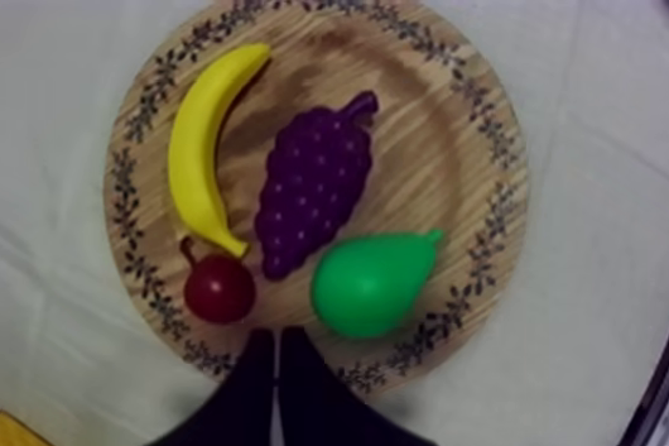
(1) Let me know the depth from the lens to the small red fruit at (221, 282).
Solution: 32.9cm
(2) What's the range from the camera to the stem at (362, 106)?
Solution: 31.3cm
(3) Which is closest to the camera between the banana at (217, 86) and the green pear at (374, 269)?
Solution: the green pear
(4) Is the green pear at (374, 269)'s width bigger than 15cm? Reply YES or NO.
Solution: NO
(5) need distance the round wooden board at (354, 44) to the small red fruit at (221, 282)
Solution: 20.0cm
